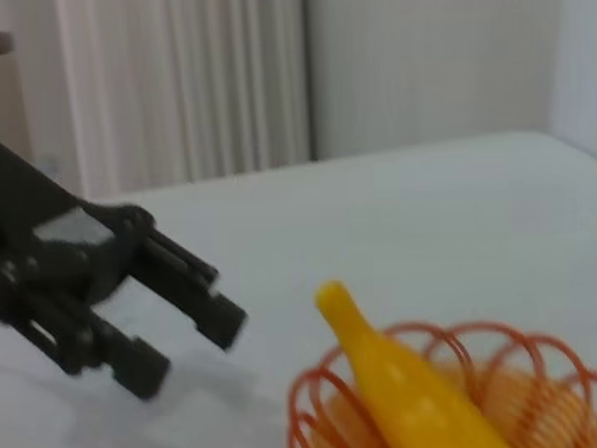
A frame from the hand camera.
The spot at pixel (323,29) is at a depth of 5 ft.
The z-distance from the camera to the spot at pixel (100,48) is 5 ft.
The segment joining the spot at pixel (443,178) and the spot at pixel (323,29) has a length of 3 ft.
